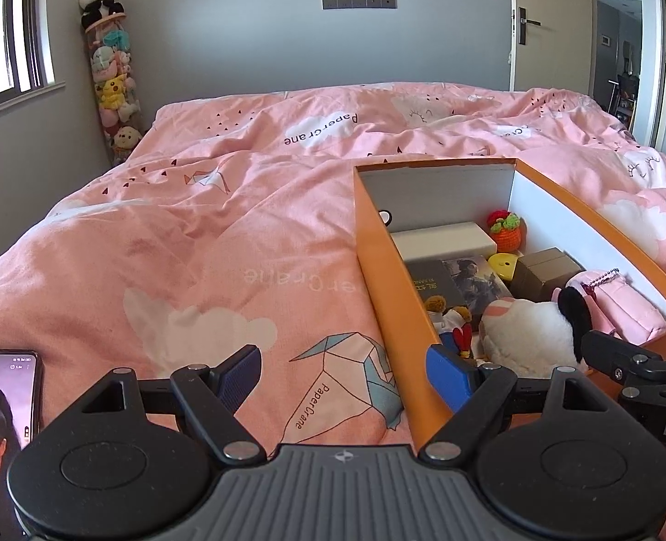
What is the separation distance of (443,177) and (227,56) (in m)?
1.88

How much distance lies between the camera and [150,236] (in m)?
0.35

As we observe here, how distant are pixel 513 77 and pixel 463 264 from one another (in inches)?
81.82

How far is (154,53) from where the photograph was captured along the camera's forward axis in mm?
1553

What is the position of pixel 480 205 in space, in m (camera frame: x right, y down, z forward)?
(0.188, -0.083, 0.407)

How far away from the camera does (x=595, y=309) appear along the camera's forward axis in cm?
20.5

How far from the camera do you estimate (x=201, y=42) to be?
5.186 feet

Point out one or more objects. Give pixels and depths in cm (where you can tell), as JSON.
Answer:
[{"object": "pink duvet", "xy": [232, 237], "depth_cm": 41.1}, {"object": "phone", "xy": [2, 426]}]

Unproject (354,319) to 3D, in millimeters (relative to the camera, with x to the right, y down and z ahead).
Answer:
(20, 46, 323)

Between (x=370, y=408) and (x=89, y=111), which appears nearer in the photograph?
(x=370, y=408)

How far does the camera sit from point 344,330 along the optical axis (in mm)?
313

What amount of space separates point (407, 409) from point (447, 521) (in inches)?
8.10

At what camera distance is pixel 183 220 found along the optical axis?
43.5 cm

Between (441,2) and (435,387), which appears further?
(441,2)

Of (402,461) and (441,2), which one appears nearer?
(402,461)

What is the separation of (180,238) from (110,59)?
1850 mm

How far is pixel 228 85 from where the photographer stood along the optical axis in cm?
177.2

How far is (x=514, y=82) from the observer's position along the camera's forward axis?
172.4cm
